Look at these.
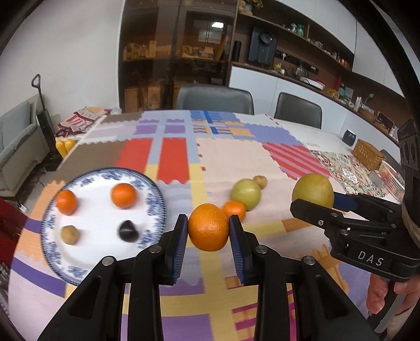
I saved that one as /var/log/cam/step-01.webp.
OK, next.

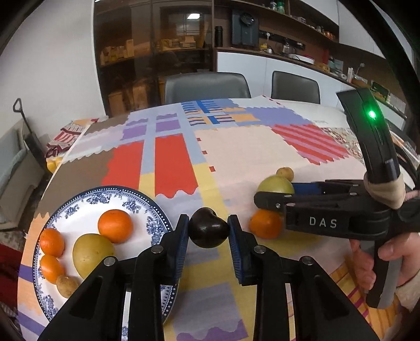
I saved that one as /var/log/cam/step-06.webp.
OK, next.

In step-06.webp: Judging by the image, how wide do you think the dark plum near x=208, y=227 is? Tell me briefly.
Looks like 2.9 centimetres.
